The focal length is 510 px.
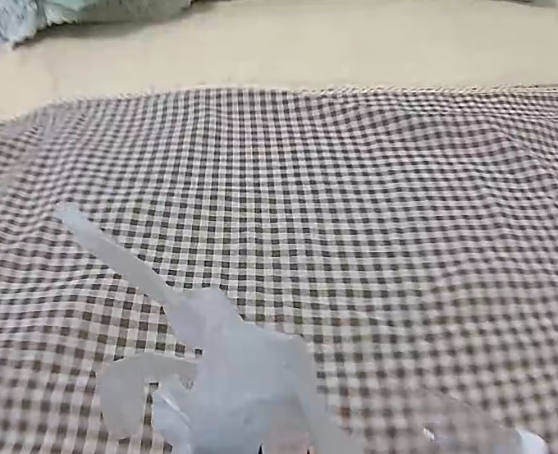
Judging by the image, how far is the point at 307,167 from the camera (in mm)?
485

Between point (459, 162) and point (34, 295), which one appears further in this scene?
point (459, 162)

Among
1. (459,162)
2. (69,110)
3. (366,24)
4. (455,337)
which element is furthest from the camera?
(366,24)

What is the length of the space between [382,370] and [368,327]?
0.035 metres

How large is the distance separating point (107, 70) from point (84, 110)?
16.0 cm

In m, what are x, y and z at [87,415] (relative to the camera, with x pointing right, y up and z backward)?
(-0.111, -0.108, -0.265)

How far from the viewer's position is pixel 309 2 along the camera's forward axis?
3.210ft

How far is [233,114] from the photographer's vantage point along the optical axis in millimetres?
561

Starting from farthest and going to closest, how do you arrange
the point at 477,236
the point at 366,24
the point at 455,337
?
the point at 366,24 → the point at 477,236 → the point at 455,337

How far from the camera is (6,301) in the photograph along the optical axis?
33.8 cm

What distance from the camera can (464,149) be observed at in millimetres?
508

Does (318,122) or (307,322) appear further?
(318,122)

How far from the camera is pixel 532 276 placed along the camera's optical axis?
36.6cm

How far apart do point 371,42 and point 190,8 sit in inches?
16.21

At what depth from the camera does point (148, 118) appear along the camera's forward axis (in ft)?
1.848

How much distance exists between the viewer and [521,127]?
546mm

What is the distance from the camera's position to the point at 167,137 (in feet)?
1.727

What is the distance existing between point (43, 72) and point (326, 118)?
1.616ft

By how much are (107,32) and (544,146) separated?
77.2 centimetres

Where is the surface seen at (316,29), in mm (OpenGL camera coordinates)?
(69, 342, -825)

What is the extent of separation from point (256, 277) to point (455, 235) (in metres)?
0.171

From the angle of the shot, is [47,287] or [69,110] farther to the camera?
[69,110]

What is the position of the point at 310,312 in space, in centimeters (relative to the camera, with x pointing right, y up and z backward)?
(2.2, -5.7, -33.8)
